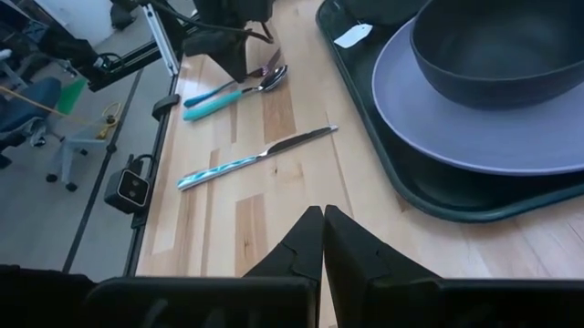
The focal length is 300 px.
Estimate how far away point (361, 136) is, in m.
0.338
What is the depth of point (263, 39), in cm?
53.5
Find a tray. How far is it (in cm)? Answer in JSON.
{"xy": [463, 196], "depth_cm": 25.1}
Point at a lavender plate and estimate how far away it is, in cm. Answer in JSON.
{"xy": [522, 141], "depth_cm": 25.2}
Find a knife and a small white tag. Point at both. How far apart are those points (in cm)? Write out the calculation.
Knife: pixel (197, 178), depth ≈ 40.1 cm
Small white tag: pixel (359, 31), depth ≈ 42.0 cm
Gap across the image ≈ 30.5 cm
Depth gap = 42.0 - 40.1 = 1.9 cm
Straight-line distance = sqrt(gap across the image^2 + depth gap^2) = sqrt(30.5^2 + 1.9^2) = 30.6 cm
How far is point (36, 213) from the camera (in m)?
2.257
